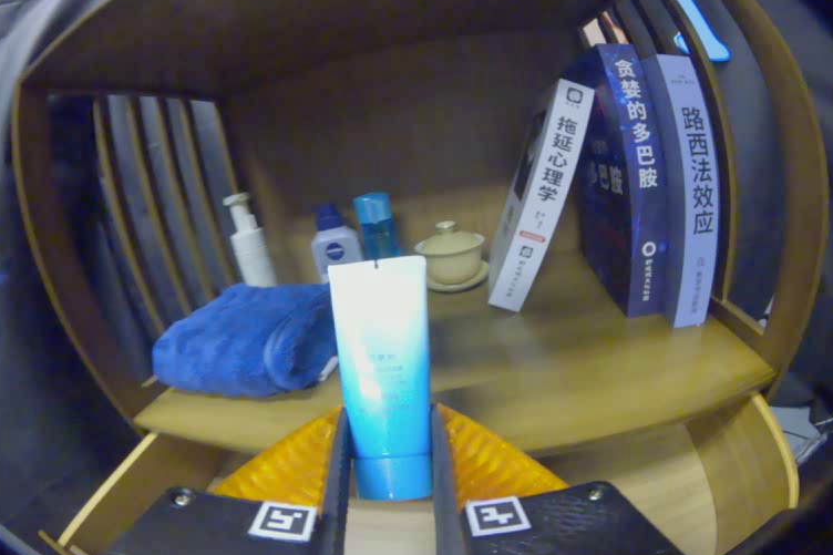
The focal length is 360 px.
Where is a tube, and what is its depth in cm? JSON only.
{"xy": [382, 362], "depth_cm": 12.1}
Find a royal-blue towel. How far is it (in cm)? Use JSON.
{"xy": [245, 342], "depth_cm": 26.6}
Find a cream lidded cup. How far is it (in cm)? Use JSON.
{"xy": [452, 254], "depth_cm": 38.9}
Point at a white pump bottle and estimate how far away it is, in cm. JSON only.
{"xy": [252, 242], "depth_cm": 43.0}
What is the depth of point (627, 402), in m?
0.18
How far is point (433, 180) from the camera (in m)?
0.47
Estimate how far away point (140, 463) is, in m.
0.22
